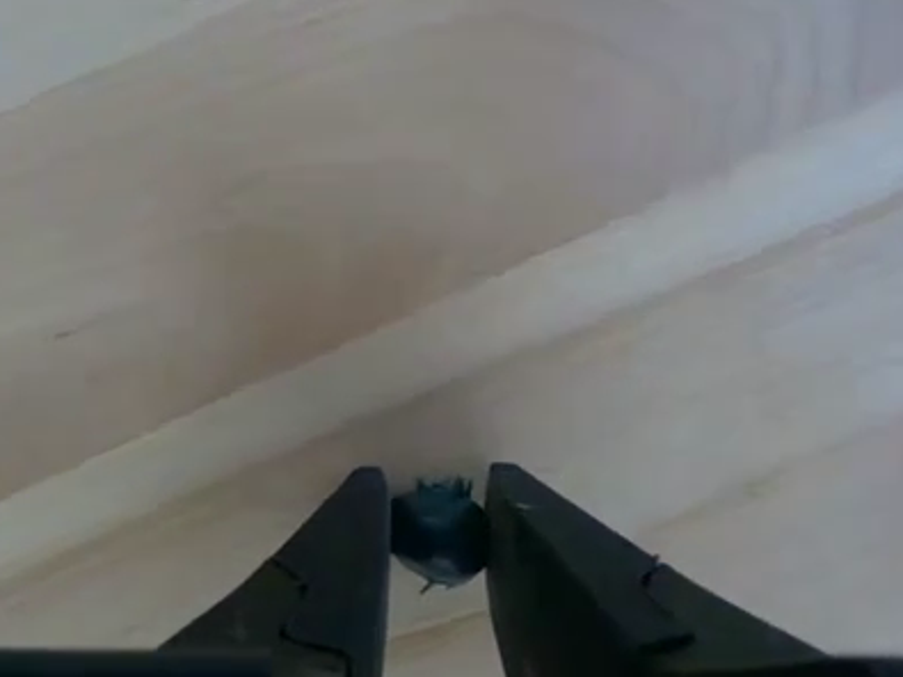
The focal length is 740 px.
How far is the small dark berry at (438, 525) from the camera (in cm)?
9.8
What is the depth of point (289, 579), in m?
0.07
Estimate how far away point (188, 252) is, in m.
0.10
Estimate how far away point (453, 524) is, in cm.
9.5
